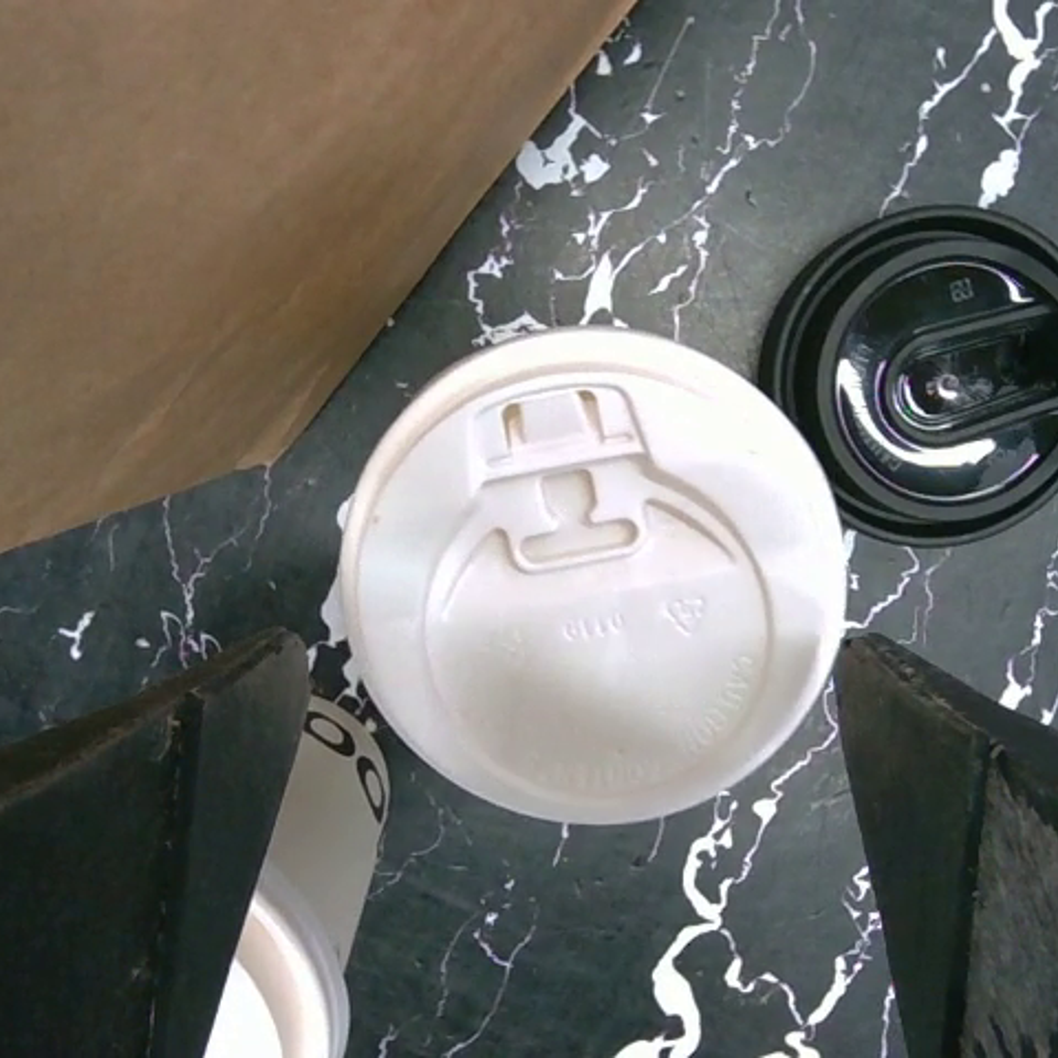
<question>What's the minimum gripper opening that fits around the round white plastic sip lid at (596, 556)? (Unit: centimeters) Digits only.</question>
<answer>8.7</answer>
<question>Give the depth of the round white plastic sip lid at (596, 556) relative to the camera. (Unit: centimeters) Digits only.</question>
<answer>15.8</answer>
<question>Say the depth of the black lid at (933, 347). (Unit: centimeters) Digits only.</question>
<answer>24.0</answer>
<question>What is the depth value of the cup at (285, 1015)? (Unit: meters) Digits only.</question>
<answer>0.179</answer>
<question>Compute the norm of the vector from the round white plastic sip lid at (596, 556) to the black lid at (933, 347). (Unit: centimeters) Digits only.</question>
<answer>12.8</answer>
